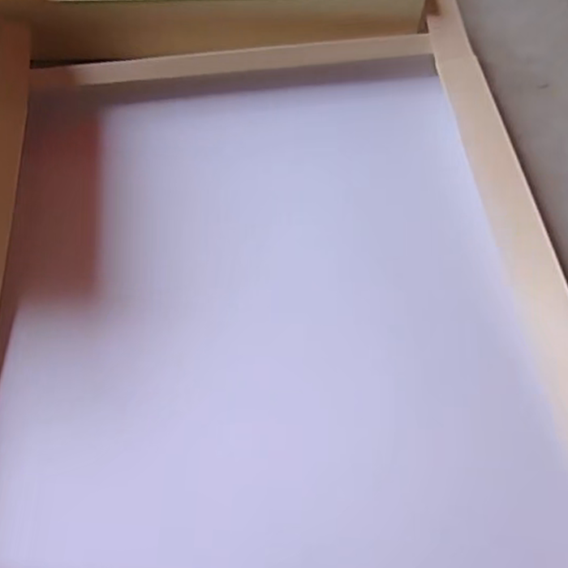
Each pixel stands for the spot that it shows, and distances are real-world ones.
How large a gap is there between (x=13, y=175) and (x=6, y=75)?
8.0cm

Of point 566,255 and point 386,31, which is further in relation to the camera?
point 386,31

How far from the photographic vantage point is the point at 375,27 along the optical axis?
1.547 ft

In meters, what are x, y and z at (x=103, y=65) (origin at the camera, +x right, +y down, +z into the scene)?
(-0.133, -0.161, 0.450)

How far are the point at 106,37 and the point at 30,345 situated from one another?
24.1cm

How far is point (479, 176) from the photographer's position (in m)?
0.403

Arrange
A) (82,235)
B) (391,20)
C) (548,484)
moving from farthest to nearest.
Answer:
(391,20) → (82,235) → (548,484)

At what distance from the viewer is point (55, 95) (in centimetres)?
43.4

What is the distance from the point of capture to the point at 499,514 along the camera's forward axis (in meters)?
0.360

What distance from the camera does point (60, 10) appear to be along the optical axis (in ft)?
1.443

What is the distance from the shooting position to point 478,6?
0.510 m

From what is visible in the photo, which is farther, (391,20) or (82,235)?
(391,20)

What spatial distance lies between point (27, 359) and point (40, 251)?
0.072m

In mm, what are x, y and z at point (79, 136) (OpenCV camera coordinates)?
(-146, -105, 436)

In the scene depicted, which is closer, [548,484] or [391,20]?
[548,484]

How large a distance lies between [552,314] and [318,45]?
0.259 metres

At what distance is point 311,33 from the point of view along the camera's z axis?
480mm

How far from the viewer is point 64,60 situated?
17.74 inches

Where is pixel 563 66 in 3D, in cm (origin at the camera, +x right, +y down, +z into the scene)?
(21.0, -16.5, 49.3)

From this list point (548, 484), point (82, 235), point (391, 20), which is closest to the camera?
point (548, 484)

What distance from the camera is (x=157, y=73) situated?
0.458m

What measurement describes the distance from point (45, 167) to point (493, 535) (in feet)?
1.174

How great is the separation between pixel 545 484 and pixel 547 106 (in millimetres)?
269
